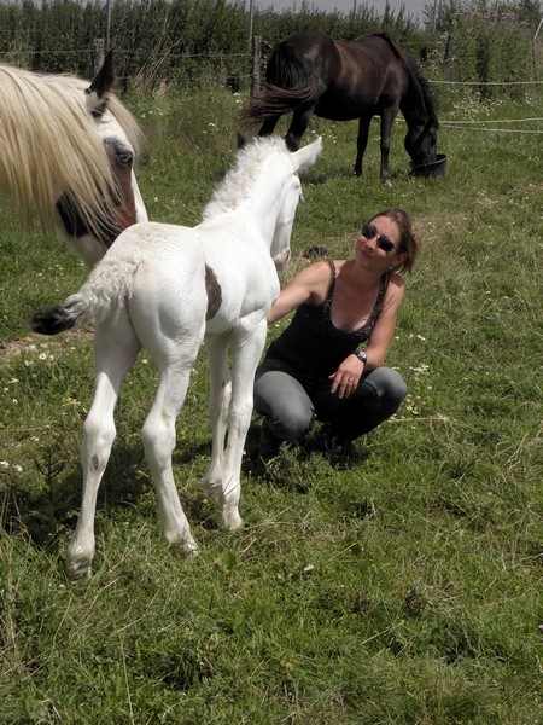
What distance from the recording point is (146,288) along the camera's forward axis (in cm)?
295

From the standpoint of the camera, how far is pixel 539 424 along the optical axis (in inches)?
190

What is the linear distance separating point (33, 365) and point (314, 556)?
2240 millimetres

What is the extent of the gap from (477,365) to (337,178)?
17.5 feet

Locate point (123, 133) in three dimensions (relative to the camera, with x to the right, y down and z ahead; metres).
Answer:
(-0.63, -0.98, 3.90)

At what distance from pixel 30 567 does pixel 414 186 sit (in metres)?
8.19

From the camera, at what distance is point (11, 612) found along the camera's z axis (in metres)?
2.79

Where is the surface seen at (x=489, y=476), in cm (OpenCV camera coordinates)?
(101, 53, 423)

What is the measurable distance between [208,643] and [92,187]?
1.87 metres

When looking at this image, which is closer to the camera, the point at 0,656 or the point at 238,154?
the point at 0,656

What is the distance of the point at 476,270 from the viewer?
7.34 m

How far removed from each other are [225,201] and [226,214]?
4.5 inches

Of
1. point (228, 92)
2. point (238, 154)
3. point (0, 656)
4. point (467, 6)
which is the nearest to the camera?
point (0, 656)

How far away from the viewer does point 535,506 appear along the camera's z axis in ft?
13.0

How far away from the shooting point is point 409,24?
2244cm

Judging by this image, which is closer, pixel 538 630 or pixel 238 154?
pixel 538 630

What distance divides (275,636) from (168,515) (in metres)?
0.60

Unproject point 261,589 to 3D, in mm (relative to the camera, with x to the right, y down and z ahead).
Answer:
(-36, 799, 3219)

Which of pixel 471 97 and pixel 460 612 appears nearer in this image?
pixel 460 612

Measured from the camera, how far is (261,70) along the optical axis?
16781 mm

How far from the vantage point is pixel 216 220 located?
3.79m

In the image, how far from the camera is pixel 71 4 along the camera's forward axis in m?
17.6

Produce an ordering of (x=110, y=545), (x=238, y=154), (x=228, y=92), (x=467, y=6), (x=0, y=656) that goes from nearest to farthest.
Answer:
(x=0, y=656) < (x=110, y=545) < (x=238, y=154) < (x=228, y=92) < (x=467, y=6)
